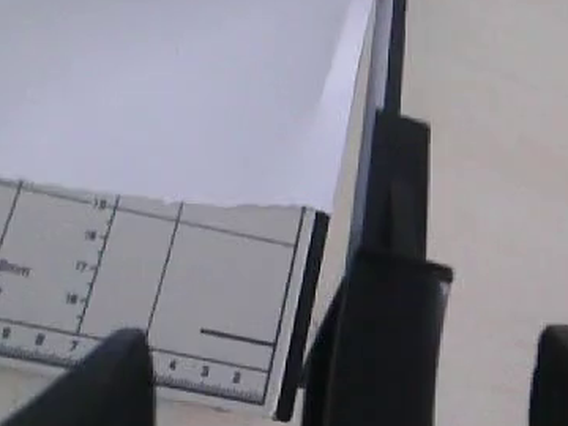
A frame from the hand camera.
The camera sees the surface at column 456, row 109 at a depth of 12 inches.
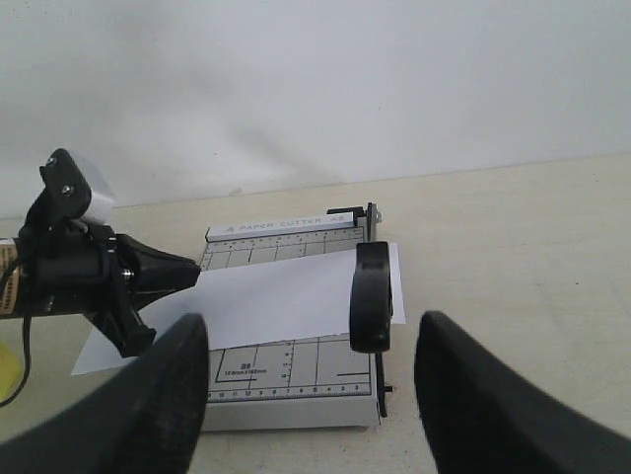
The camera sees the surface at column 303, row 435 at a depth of 14 inches.
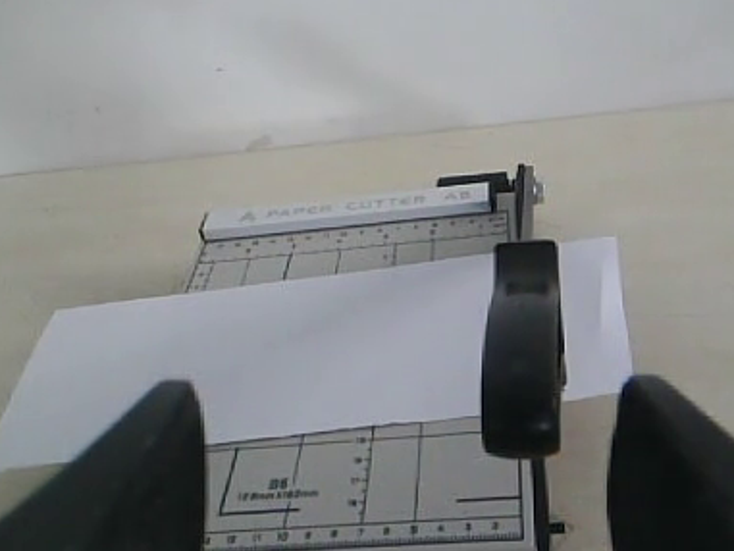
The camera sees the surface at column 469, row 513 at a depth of 14 inches.
